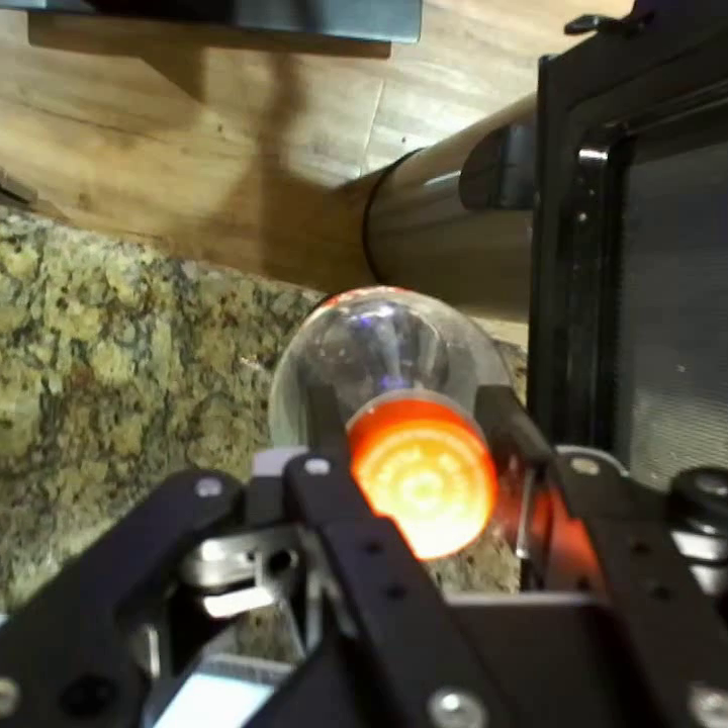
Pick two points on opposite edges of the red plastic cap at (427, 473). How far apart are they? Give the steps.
Real size ≈ 3.4 cm
Opposite edges: (382, 400), (470, 544)
Size in pixels = sqrt((470 - 382)^2 + (544 - 400)^2) = 169 px
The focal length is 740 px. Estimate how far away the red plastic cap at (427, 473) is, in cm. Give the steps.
Depth = focal length * real size / size in pixels = 740 * 3.4 / 169 = 14.9 cm
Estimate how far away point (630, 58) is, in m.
0.34
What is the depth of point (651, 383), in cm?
34.8
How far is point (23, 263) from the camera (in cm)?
41.9
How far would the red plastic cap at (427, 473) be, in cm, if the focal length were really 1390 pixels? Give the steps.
Depth = focal length * real size / size in pixels = 1390 * 3.4 / 169 = 28.0 cm
